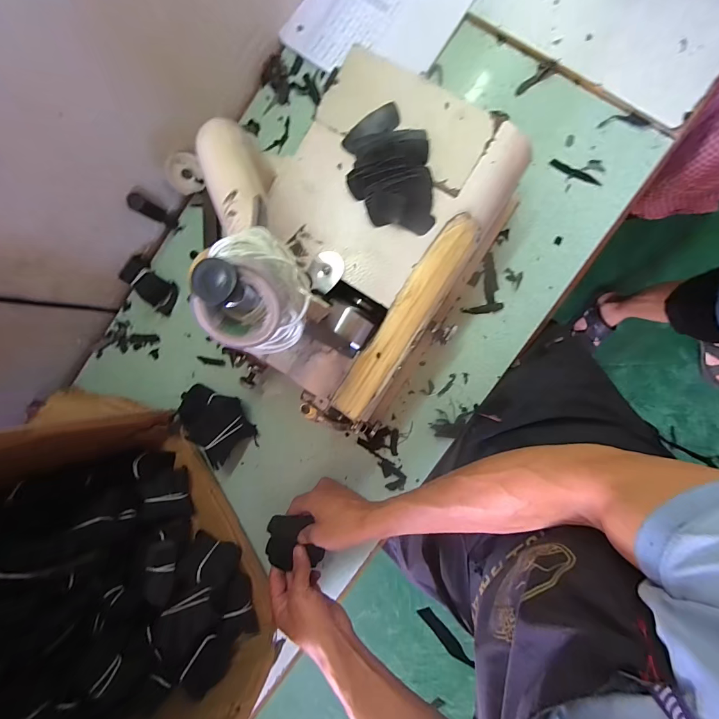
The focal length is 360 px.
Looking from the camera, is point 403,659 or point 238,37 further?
point 403,659

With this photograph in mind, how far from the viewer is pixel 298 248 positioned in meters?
0.39

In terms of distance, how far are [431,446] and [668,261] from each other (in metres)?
1.19

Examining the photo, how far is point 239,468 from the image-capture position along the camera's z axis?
1.798ft

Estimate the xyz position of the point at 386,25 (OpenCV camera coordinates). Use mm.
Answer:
(39, -476, 509)

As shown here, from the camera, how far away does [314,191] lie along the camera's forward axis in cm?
38.2

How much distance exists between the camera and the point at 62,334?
1.916 ft

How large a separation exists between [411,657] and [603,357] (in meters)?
1.26

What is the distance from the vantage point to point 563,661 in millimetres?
212

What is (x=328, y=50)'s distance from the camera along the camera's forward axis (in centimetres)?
52.1

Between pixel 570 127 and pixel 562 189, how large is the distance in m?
0.08

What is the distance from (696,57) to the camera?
0.46 m

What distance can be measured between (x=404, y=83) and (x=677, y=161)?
56.7 cm

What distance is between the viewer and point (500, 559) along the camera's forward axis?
1.215ft

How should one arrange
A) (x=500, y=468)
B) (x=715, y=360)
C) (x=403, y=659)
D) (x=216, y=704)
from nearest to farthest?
(x=500, y=468)
(x=216, y=704)
(x=715, y=360)
(x=403, y=659)

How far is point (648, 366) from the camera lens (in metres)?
1.16

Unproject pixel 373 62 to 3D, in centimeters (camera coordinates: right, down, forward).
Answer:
(1.5, -30.9, 37.1)

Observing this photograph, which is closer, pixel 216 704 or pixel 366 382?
pixel 366 382

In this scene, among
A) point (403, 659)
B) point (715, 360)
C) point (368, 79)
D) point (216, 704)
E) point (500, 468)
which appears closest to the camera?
point (500, 468)

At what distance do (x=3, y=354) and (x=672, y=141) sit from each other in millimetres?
946

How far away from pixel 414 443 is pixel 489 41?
0.57 metres

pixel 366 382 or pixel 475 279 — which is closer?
pixel 366 382

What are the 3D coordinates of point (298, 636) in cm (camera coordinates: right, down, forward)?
(-7.1, 32.4, 41.6)
